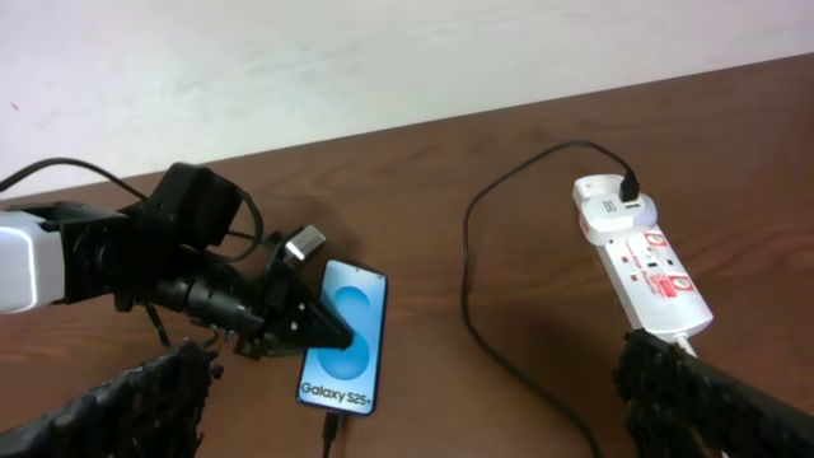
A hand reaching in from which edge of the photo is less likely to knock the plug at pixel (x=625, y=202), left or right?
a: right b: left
b
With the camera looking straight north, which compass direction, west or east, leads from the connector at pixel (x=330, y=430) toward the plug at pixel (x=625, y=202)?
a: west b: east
b
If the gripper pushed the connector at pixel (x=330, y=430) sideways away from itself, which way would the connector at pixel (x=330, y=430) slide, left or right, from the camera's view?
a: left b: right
a
